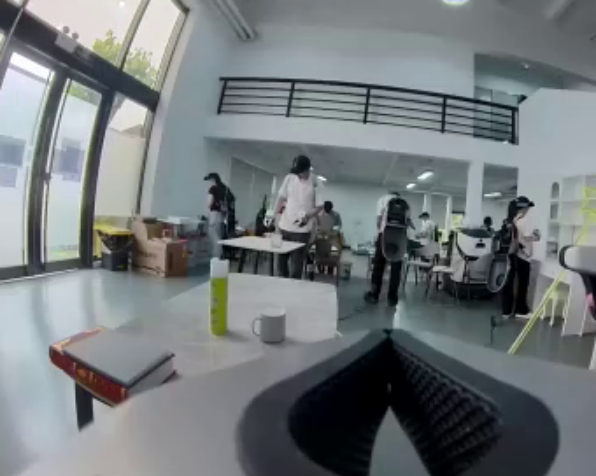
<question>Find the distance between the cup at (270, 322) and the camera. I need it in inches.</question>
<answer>33.1 in.</answer>
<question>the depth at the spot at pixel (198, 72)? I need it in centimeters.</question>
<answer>446.1 cm.</answer>
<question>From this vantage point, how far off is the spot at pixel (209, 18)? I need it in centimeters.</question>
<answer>414.0 cm.</answer>
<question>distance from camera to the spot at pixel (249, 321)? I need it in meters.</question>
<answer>0.990 m.</answer>
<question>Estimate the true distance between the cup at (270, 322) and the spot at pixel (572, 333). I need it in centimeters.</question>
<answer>312.0 cm.</answer>
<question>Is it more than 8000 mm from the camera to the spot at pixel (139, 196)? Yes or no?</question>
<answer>No.</answer>
